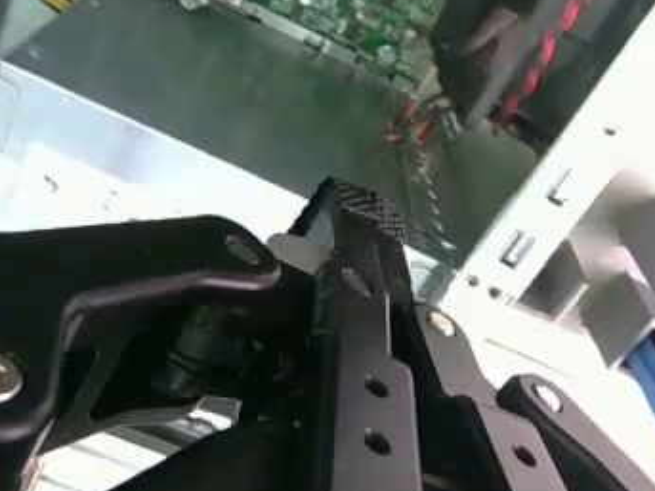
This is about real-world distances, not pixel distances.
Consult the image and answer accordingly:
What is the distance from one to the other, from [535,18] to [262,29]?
0.167 m

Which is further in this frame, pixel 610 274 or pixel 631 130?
pixel 610 274

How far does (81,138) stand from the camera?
20.9cm

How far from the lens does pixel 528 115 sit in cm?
20.6

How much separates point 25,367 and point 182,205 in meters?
0.150

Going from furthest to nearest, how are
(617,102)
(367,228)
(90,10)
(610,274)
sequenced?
(610,274), (90,10), (617,102), (367,228)

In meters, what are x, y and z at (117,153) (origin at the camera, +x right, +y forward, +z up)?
(-0.059, 0.212, 0.026)

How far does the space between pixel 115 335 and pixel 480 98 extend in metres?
0.137

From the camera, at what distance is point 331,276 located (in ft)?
0.388

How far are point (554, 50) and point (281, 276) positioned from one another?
11.4 centimetres

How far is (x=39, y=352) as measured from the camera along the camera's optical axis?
0.075 metres

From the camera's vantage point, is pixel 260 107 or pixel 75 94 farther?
pixel 260 107

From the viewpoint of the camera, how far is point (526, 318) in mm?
431

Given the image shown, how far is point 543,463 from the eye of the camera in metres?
0.093

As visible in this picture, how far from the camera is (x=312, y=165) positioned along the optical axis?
9.43 inches

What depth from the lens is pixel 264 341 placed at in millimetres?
112

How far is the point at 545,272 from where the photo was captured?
38.7cm

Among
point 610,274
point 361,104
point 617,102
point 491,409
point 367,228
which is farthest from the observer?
point 610,274

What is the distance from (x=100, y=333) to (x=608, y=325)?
36.3 centimetres

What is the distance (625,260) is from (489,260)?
0.735 feet

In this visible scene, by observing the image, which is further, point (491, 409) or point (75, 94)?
point (75, 94)

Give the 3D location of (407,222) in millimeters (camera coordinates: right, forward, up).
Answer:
(25, 237, 7)

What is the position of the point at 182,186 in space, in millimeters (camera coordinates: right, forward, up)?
(-42, 217, 17)
